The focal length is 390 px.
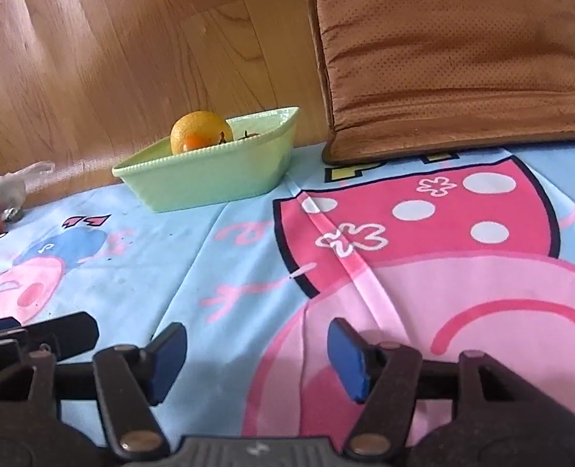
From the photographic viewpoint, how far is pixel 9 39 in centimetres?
44.3

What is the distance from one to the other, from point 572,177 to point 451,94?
9.05 inches

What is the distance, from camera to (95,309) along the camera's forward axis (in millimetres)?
223

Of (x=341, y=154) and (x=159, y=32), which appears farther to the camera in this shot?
(x=159, y=32)

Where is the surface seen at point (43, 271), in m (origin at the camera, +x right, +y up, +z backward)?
(-0.217, -0.034, -0.295)

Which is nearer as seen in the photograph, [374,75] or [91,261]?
[91,261]

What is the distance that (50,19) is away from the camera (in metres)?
0.42

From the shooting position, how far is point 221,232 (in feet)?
0.91

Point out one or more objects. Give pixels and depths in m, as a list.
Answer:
- brown cushion [462, 47]: 0.388 m
- pale green basin [213, 181]: 0.320 m
- large yellow-orange fruit [201, 131]: 0.359 m

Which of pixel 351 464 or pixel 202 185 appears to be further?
pixel 202 185

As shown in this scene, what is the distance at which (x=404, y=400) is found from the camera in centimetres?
7.0

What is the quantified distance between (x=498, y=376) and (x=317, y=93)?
44.2 centimetres

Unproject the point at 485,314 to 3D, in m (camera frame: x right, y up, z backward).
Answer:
(0.086, -0.034, -0.148)

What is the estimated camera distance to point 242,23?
1.393 ft

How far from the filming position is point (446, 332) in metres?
0.15

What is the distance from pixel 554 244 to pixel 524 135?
0.517 feet

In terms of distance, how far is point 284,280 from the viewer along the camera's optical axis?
8.11 inches

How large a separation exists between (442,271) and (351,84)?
321 mm
